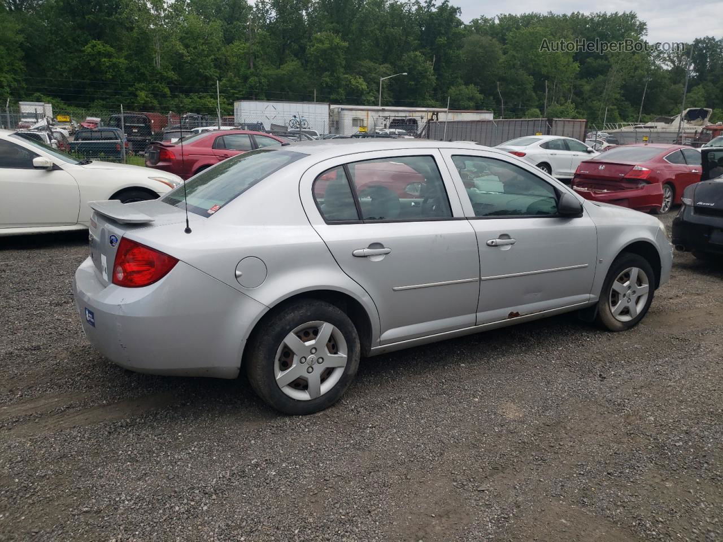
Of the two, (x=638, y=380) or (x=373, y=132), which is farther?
(x=373, y=132)

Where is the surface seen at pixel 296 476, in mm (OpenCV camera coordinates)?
(-317, 998, 2941)

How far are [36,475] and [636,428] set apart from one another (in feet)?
10.4

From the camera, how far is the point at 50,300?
555cm

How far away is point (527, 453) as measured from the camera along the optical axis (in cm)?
318

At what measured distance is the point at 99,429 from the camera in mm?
3316

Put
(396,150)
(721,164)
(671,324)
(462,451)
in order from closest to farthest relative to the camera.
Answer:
(462,451)
(396,150)
(671,324)
(721,164)

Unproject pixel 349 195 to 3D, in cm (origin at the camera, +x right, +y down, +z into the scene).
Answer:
(-7, -46, 368)

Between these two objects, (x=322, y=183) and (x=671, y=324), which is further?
(x=671, y=324)

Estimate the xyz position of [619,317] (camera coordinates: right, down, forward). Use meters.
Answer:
(2.14, 0.39, 5.02)

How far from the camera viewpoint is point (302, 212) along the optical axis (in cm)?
347

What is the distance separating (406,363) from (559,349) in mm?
1229

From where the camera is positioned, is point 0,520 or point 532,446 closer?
point 0,520

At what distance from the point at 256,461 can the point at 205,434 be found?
0.41m

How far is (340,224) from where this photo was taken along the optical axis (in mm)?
3559

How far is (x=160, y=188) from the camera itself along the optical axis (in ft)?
26.8

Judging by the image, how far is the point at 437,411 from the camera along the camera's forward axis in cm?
362

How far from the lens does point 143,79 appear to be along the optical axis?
42.5 metres

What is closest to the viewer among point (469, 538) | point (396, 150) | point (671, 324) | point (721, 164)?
point (469, 538)

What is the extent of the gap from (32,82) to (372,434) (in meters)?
59.8

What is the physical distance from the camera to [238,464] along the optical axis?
119 inches

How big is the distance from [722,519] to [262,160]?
318 centimetres

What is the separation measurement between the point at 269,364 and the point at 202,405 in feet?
2.09
